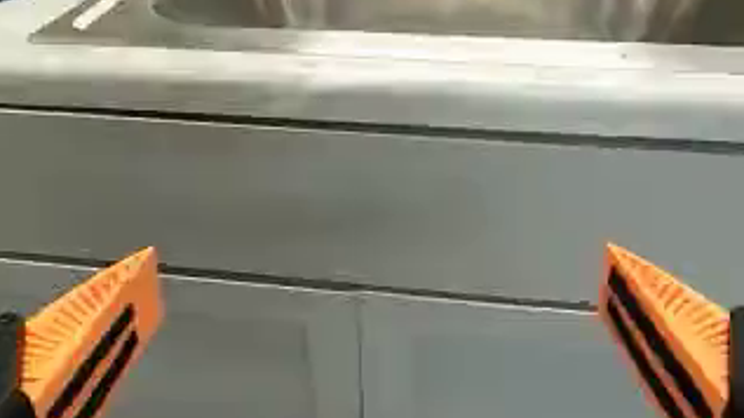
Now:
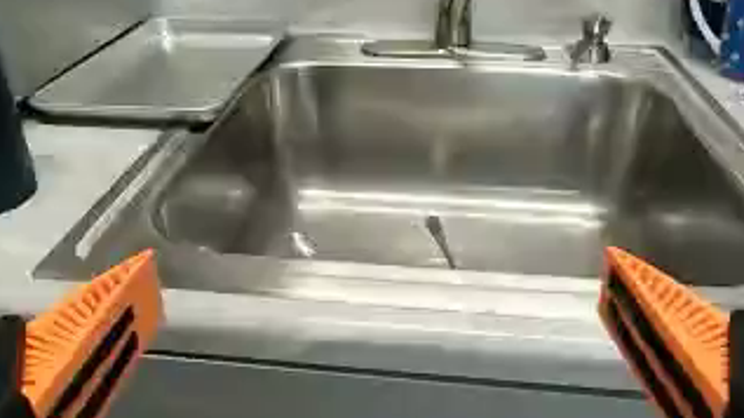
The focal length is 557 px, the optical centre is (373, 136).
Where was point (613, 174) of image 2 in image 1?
[632, 23]
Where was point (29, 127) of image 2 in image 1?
out of view
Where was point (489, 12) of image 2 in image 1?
out of view
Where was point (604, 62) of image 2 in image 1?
out of view
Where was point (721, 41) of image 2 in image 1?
out of view
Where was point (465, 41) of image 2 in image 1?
out of view
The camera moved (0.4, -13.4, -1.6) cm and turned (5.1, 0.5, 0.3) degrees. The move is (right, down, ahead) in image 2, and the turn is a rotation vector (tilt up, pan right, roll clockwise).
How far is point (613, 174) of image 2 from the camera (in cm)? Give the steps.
In image 1: (632, 23)
Lens distortion: small
Corrected for the turn = (632, 23) rotated by (-5.1, -0.5, -0.3) degrees = (622, 73)
Shift in y = 73 - 174 = -101 px
Pixels from centre = 73 - 136 = -63 px
Depth = (focal length * move down - pixels from centre * move ahead) / shift = (557 * (-13.4) - (-63) * (-1.6)) / (-101) = (-7463.8 - 100.8) / (-101) = -7564.6 / (-101) = 74.9 cm
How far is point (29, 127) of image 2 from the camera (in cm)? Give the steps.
In image 1: out of view, so can't triangulate
Depth by eye ≈ 60.6 cm
